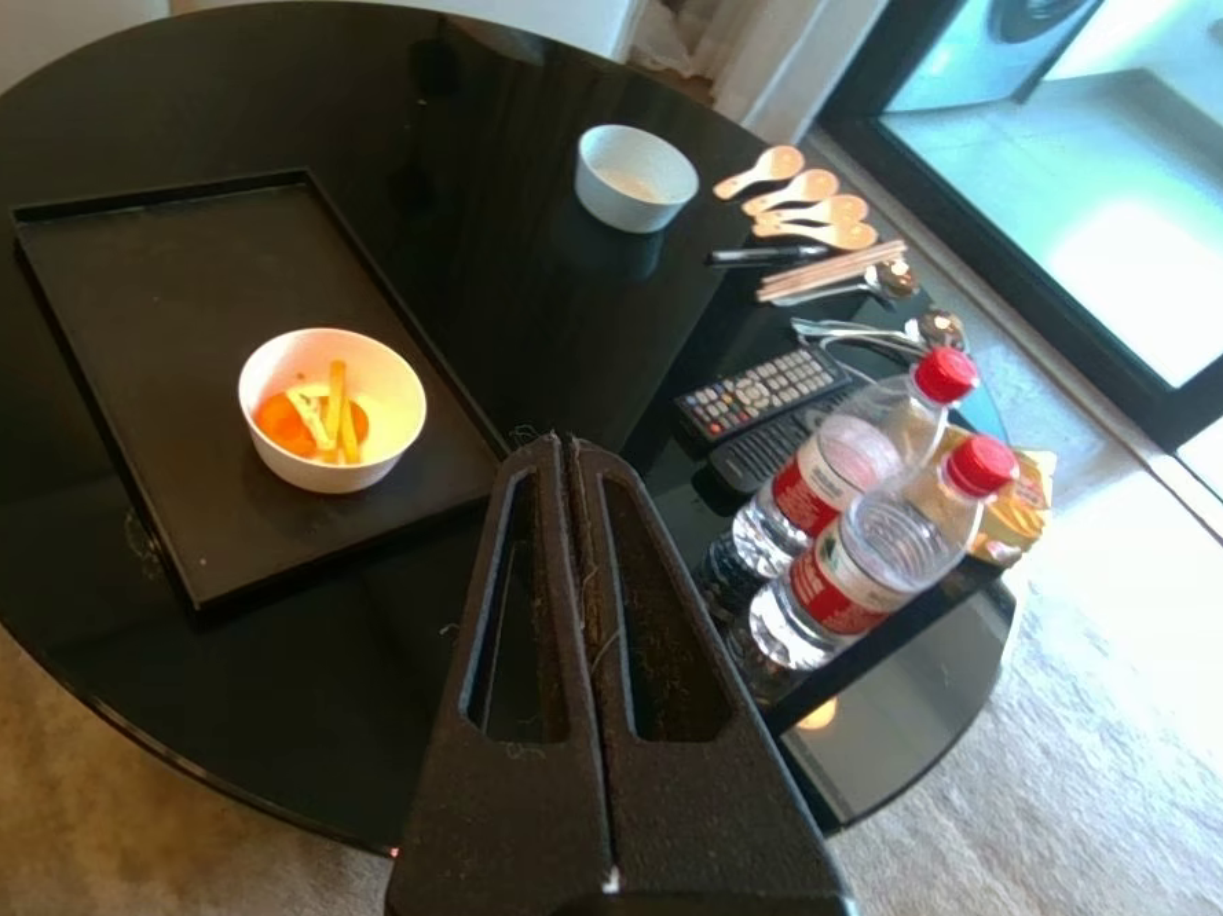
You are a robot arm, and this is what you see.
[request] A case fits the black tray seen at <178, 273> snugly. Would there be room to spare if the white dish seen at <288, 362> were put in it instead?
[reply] yes
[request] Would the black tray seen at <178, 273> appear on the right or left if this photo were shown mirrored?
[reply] right
